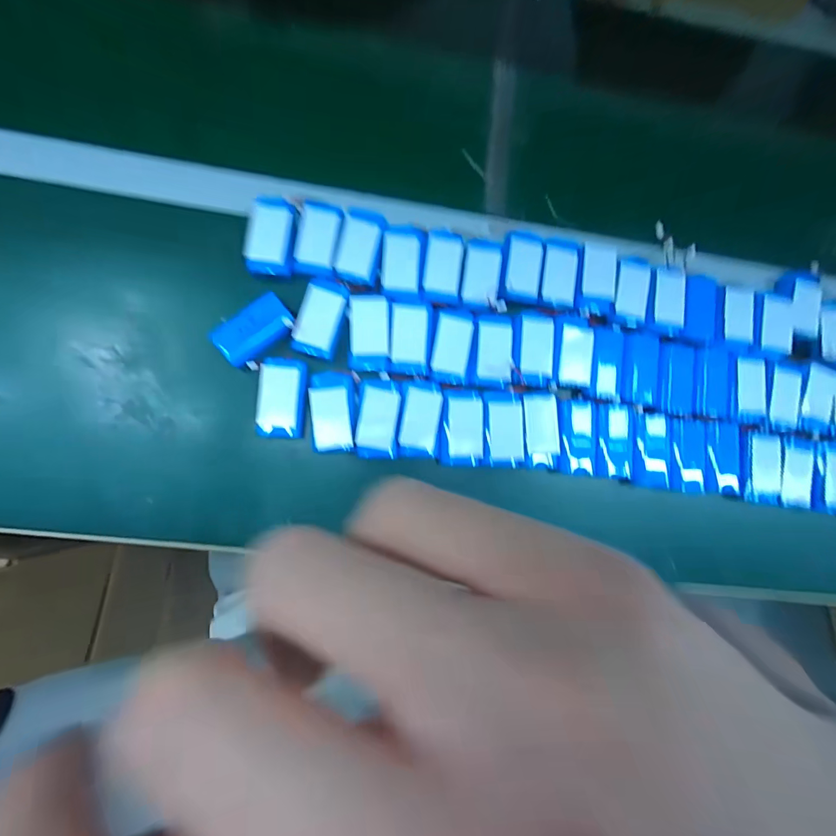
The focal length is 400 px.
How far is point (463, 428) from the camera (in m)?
0.352
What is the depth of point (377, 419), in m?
0.344
